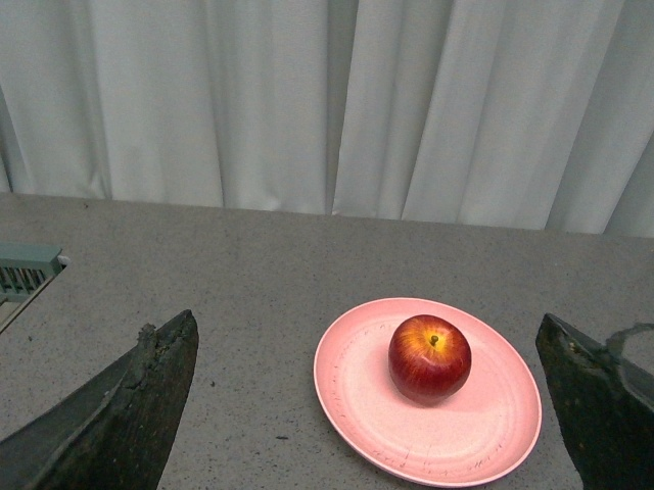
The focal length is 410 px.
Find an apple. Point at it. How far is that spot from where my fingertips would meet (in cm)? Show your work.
Where the fingertips would meet: at (367, 325), depth ≈ 10.2 cm
Apple: at (429, 357), depth ≈ 37.5 cm
Forward = object depth − fingertip depth = 37.5 − 10.2 = 27.3 cm
Right of the fingertips ≈ 8.5 cm
Down from the fingertips ≈ 8.0 cm
Distance = √(forward² + right² + down²) = √(27.3² + 8.5² + 8.0²) = 29.7 cm
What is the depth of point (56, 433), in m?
0.061
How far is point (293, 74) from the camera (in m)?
0.614
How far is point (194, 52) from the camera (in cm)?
60.6
